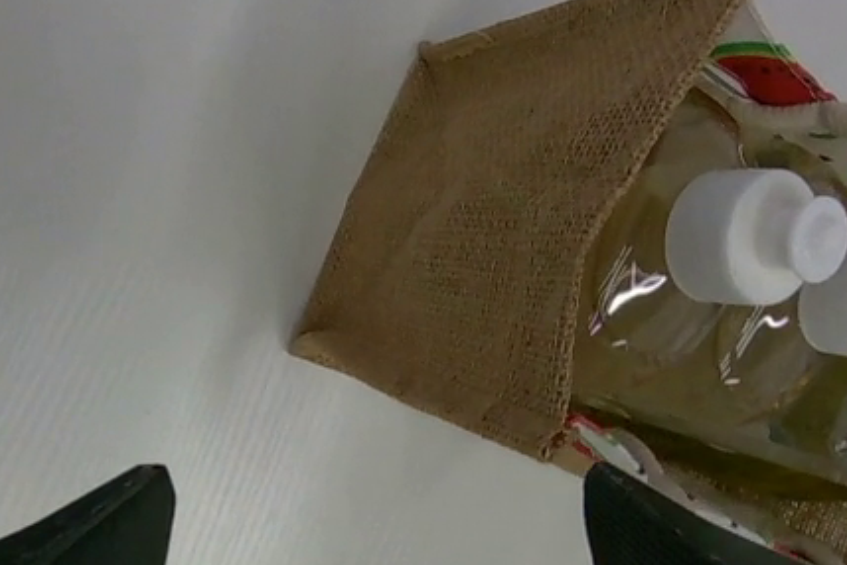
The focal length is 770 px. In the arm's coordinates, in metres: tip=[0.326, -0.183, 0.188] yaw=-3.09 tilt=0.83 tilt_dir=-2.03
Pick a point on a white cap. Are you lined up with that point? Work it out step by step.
White cap: pixel (753, 234)
Going straight down, the gripper lands at: (169, 370)
Error right in the image ≈ 0.091 m
Error up in the image ≈ 0.047 m
Image right, in the arm's axes = (cos(yaw), sin(yaw)) = (cos(-3.09), sin(-3.09)) = (-0.999, -0.052)
Image up, in the arm's axes = (-sin(yaw), cos(yaw)) = (0.052, -0.999)
Move = error right × image right + error up × image up = 0.091 × (-0.999, -0.052) + 0.047 × (0.052, -0.999) = (-0.088, -0.052) m
Target = tip + move = (0.326, -0.183) + (-0.088, -0.052) = (0.238, -0.235) m
Length of the move = √((-0.088)² + (-0.052)²) = 0.102 m
Lined up (within 0.02 m)? 0.102 ≥ 0.02, so no
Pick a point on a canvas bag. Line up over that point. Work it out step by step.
Canvas bag: pixel (524, 121)
Going straight down, the gripper lands at: (169, 370)
Error right in the image ≈ 0.089 m
Error up in the image ≈ 0.083 m
Image right, in the arm's axes = (cos(yaw), sin(yaw)) = (cos(-3.09), sin(-3.09)) = (-0.999, -0.052)
Image up, in the arm's axes = (-sin(yaw), cos(yaw)) = (0.052, -0.999)
Move = error right × image right + error up × image up = 0.089 × (-0.999, -0.052) + 0.083 × (0.052, -0.999) = (-0.085, -0.088) m
Target = tip + move = (0.326, -0.183) + (-0.085, -0.088) = (0.241, -0.271) m
Length of the move = √((-0.085)² + (-0.088)²) = 0.122 m
Lined up before moving (within 0.02 m)? 0.122 ≥ 0.02, so no
